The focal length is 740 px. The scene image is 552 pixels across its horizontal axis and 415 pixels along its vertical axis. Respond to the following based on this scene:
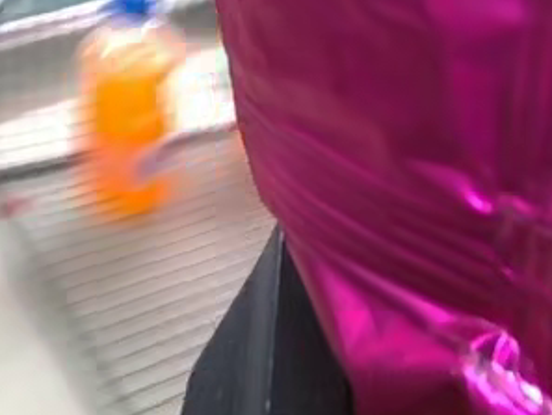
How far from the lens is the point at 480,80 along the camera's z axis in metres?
0.062

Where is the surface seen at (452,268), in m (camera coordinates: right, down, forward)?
(0.016, 0.005, 0.064)

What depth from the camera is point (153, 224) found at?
1.671ft

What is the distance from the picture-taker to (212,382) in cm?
7.1

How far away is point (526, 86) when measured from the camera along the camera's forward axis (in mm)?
61

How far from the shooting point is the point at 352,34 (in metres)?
0.064

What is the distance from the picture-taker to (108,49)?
45.5 cm

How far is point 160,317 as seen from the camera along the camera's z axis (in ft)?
1.453

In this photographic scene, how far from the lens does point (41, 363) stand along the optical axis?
40.7 cm

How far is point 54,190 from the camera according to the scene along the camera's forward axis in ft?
1.730
